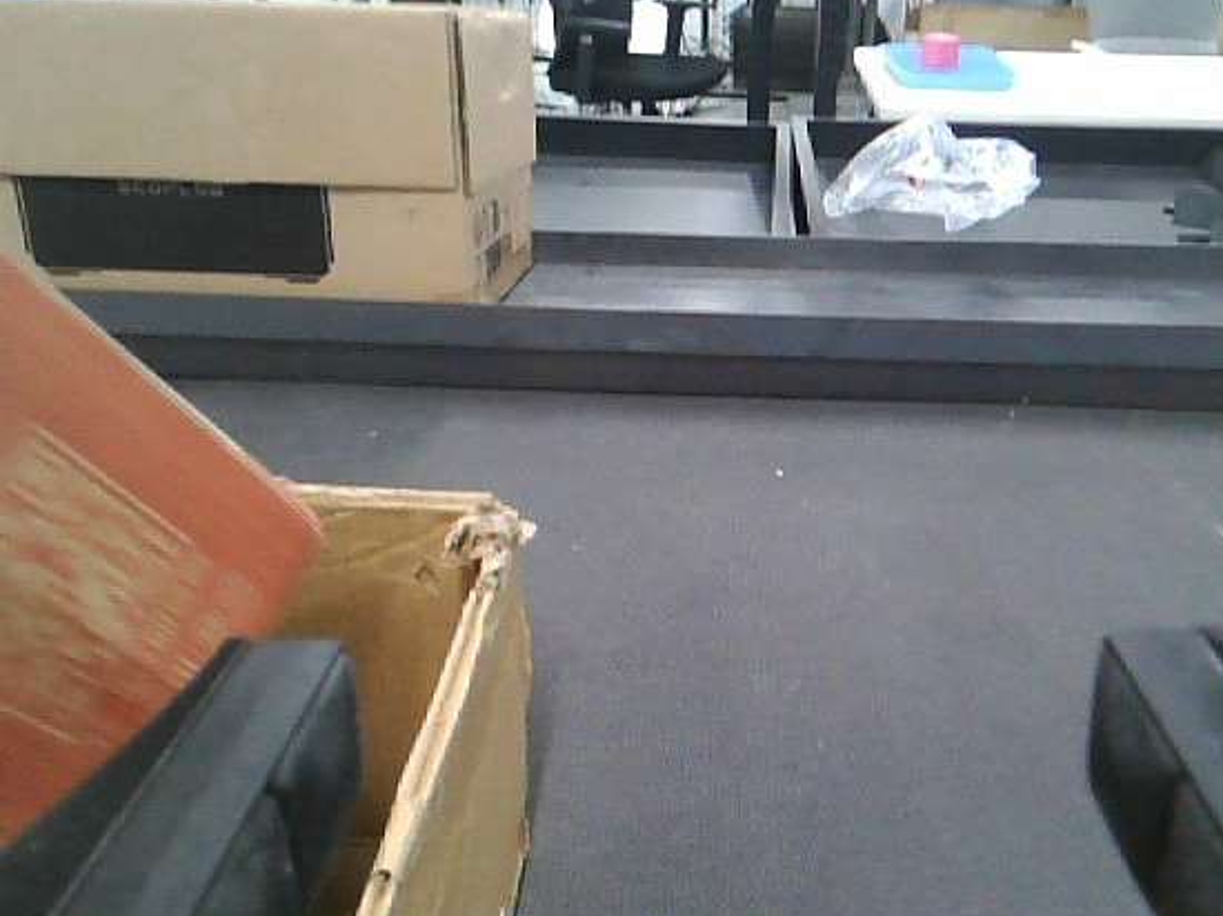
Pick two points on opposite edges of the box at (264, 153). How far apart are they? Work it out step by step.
Real span ≈ 22.9 cm
Edges: (261, 294), (268, 2)
Apparent span = √((268 − 261)² + (294 − 2)²) = 292 px
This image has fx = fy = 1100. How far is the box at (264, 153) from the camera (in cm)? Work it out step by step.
Depth = focal length × real span / apparent span = 1100 × 22.9 / 292 = 86.3 cm
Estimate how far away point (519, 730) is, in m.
0.454
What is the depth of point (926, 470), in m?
0.813
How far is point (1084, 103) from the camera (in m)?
1.993
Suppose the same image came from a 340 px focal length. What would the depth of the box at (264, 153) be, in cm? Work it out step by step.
Depth = focal length × real span / apparent span = 340 × 22.9 / 292 = 26.7 cm
